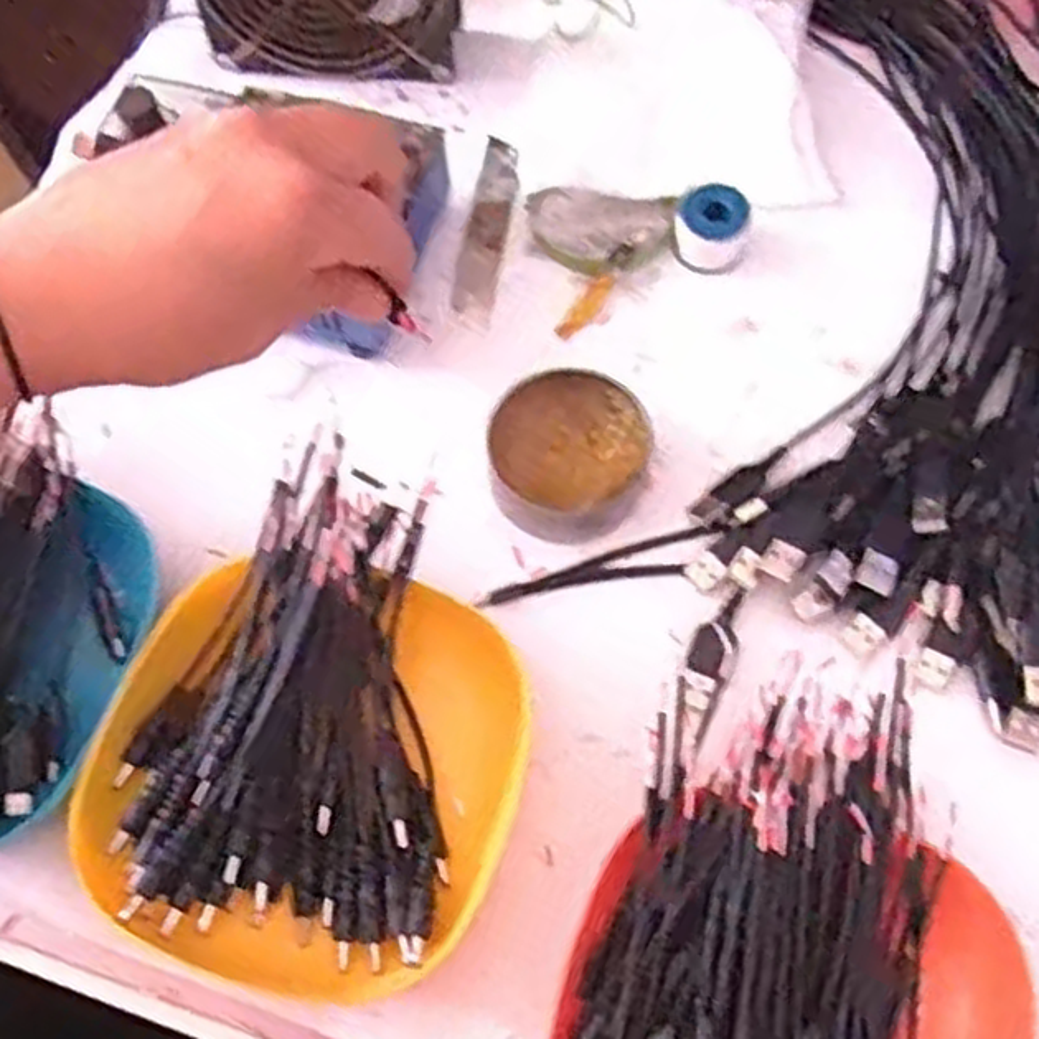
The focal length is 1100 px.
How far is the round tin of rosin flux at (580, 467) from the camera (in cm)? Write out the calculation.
Edges: (570, 368), (570, 544)
Physical size: about 6.9 cm
Apparent size = 544 - 368 = 176 px
Distance from the camera = focal length * physical size / apparent size = 1100 * 6.9 / 176 = 43.1 cm
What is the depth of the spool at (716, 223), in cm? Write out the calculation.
Edges: (711, 183), (711, 274)
Physical size: about 3.9 cm
Apparent size = 274 - 183 = 91 px
Distance from the camera = focal length * physical size / apparent size = 1100 * 3.9 / 91 = 47.1 cm
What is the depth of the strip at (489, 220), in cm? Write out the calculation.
Edges: (505, 142), (465, 322)
Physical size: about 8.3 cm
Apparent size = sqrt((505 - 465)^2 + (322 - 142)^2) = 184 px
Distance from the camera = focal length * physical size / apparent size = 1100 * 8.3 / 184 = 49.6 cm
